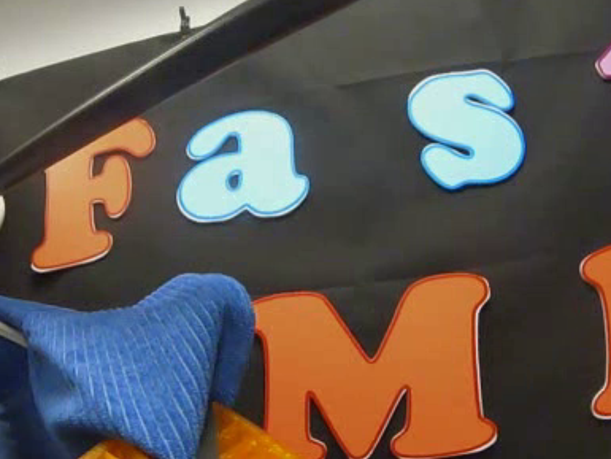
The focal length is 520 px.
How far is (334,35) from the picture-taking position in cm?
100.3

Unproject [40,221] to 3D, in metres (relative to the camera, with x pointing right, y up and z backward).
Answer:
(-0.523, 0.011, -0.915)

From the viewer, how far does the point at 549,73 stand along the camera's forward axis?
88.5cm

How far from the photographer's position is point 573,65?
0.88m

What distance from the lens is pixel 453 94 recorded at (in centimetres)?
89.9

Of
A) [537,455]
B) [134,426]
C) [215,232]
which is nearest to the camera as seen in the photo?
[134,426]

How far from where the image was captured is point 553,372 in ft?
2.26

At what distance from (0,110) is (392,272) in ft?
3.28

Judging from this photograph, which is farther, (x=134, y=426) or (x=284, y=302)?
(x=284, y=302)

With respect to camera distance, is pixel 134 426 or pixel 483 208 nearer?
pixel 134 426

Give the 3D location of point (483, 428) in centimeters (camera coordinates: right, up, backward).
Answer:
(27.6, -32.6, -66.9)

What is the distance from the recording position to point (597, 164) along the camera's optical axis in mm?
799

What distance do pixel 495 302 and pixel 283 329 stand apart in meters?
0.33

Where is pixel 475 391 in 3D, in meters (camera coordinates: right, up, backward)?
(0.261, -0.268, -0.693)

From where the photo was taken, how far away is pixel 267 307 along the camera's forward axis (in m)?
0.78

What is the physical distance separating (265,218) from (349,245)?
15.2cm

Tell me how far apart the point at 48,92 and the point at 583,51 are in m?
1.21

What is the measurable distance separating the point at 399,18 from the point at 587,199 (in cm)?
57.0

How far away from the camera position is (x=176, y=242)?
0.86 meters

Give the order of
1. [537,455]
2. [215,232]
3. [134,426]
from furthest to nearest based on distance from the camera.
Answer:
[215,232] > [537,455] > [134,426]

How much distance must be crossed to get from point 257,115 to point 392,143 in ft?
0.87

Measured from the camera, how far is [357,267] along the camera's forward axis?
2.609 feet
